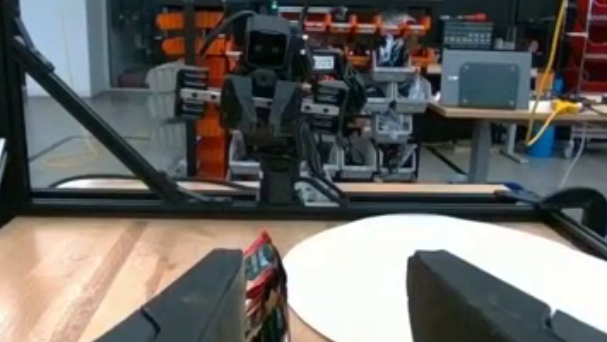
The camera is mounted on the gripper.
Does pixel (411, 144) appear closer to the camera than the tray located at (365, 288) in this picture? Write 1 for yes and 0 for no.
0
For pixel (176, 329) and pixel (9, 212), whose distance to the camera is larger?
Pixel (9, 212).
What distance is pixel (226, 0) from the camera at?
62.2 centimetres.
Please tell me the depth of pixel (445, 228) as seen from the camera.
72.8 centimetres.
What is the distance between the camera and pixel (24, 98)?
71.1 centimetres.
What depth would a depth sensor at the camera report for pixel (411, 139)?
241.2 centimetres.
